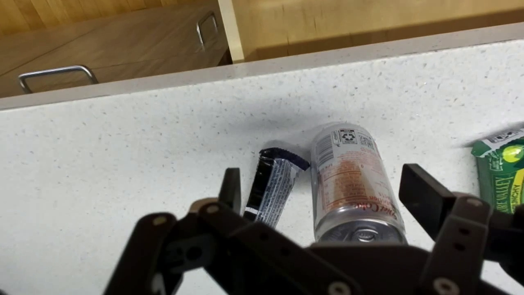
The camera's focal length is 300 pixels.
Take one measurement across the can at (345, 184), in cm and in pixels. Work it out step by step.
True span ≈ 5.3 cm
Edges: (312, 186), (389, 182)
Span in the image = √((389 - 312)² + (186 - 182)²) = 77 px
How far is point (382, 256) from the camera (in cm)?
9.3
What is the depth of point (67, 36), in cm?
77.7
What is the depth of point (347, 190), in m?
0.191
